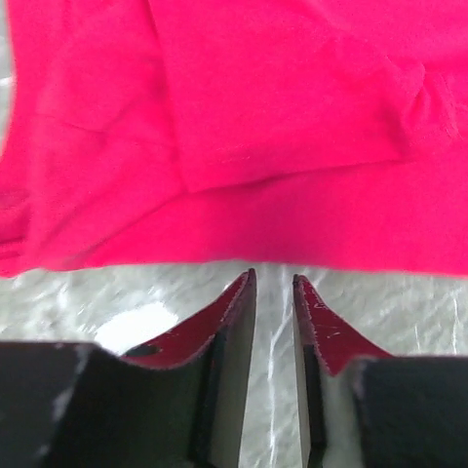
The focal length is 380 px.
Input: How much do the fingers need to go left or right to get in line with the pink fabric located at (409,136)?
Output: 7.3 cm right
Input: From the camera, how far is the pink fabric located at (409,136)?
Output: Roughly 21.6 cm
